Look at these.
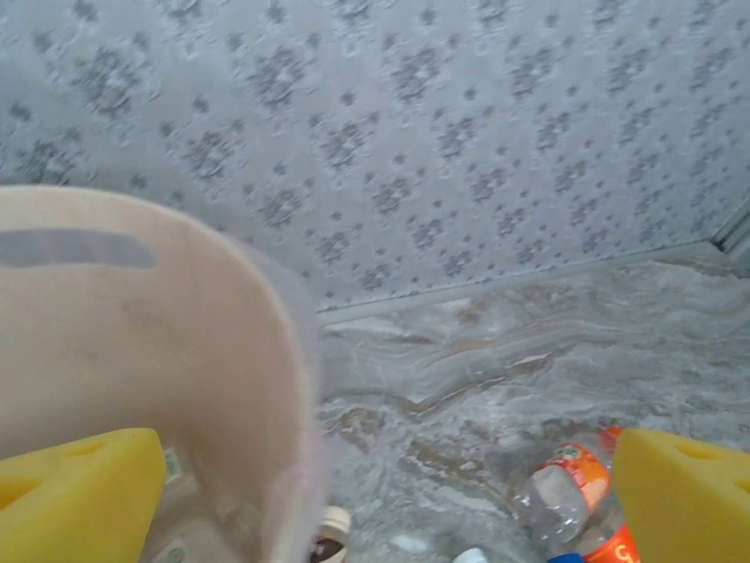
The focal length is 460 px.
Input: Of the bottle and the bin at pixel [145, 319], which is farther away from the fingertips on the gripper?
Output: The bottle.
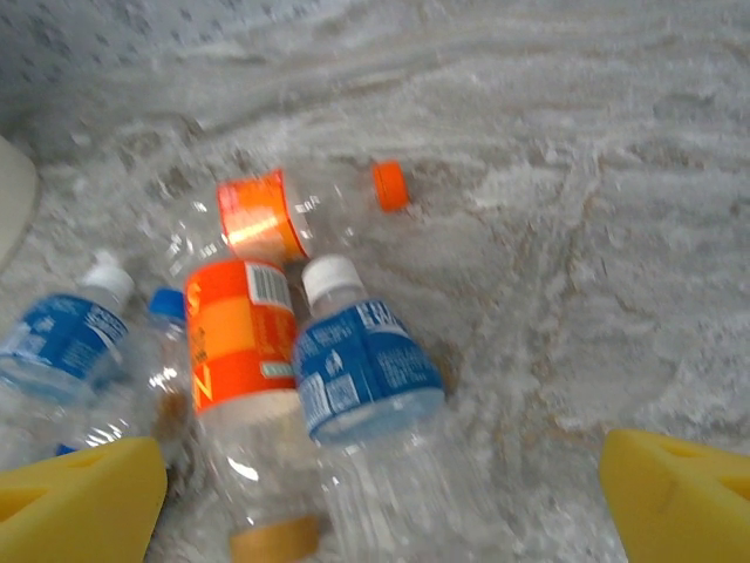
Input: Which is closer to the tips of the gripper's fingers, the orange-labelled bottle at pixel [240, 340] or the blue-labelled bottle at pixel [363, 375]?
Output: The blue-labelled bottle.
